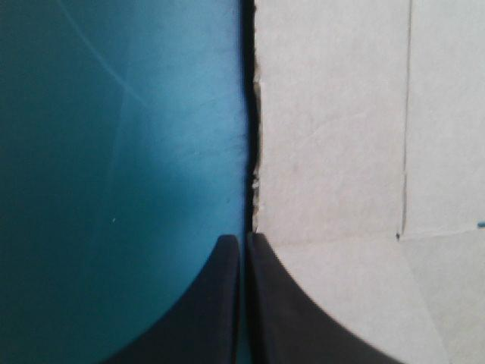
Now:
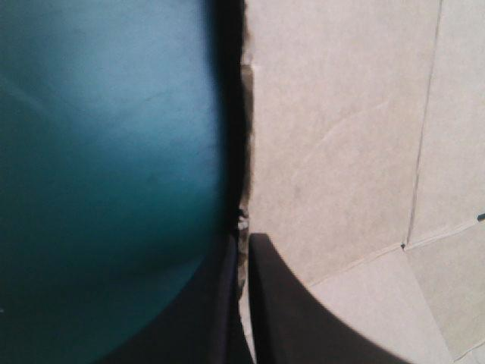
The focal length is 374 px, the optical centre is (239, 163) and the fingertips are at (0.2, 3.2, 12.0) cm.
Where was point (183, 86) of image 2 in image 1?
[223, 97]
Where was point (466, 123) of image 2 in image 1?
[450, 139]
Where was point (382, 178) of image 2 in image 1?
[368, 171]
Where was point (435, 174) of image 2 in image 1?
[423, 177]
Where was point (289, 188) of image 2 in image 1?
[288, 164]
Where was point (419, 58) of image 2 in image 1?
[392, 83]
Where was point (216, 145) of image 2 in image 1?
[243, 135]
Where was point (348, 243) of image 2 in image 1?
[340, 219]
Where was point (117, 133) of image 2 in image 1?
[183, 123]
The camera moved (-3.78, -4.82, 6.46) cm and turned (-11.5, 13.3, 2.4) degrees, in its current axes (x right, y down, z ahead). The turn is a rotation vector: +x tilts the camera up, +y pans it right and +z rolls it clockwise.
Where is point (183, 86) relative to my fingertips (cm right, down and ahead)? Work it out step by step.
Same point in image 1: (223, 97)
Lens distortion: small
Without the rotation = (223, 97) rotated by (11.5, -13.3, -2.4) degrees = (125, 14)
Shift in y = 14 − 86 = -72 px
Pixels from centre = 14 − 163 = -149 px
Depth = (focal length × move down − pixels from centre × move ahead) ÷ shift = (374 × (-4.82) − (-149) × 6.46) ÷ (-72) = (-1802.68 − (-962.54)) ÷ (-72) = -840.14 ÷ (-72) = 11.7 cm
Right of the camera = (x − centre x) × depth ÷ focal length = (183 − 239) × 11.7 ÷ 374 = -1.8 cm
Down from the camera = (y − centre y) × depth ÷ focal length = (86 − 163) × 11.7 ÷ 374 = -2.4 cm
From the fingertips = (right, down, depth) − fingertips = (-1.8, -2.4, 11.7) − (0.2, 3.2, 12.0) = (-2.0, -5.6, -0.3) cm
Between the fingers? no
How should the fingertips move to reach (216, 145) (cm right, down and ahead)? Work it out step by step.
Same point in image 1: (243, 135)
Lens distortion: small
Without the rotation = (243, 135) rotated by (11.5, -13.3, -2.4) degrees = (150, 57)
Shift in y = 57 − 145 = -88 px
Pixels from centre = 57 − 163 = -106 px
Depth = (focal length × move down − pixels from centre × move ahead) ÷ shift = (374 × (-4.82) − (-106) × 6.46) ÷ (-88) = (-1802.68 − (-684.76)) ÷ (-88) = -1117.92 ÷ (-88) = 12.7 cm
Right of the camera = (x − centre x) × depth ÷ focal length = (216 − 239) × 12.7 ÷ 374 = -0.8 cm
Down from the camera = (y − centre y) × depth ÷ focal length = (145 − 163) × 12.7 ÷ 374 = -0.6 cm
From the fingertips = (right, down, depth) − fingertips = (-0.8, -0.6, 12.7) − (0.2, 3.2, 12.0) = (-1.0, -3.8, 0.7) cm
Between the fingers? no
